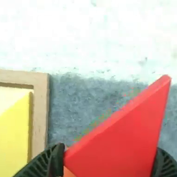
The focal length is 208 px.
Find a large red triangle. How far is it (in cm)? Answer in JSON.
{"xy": [123, 143], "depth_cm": 10.9}
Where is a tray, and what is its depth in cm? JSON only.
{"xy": [40, 111], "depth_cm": 14.5}
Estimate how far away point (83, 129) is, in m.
0.154
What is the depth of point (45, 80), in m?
0.141
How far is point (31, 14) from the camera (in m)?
0.142
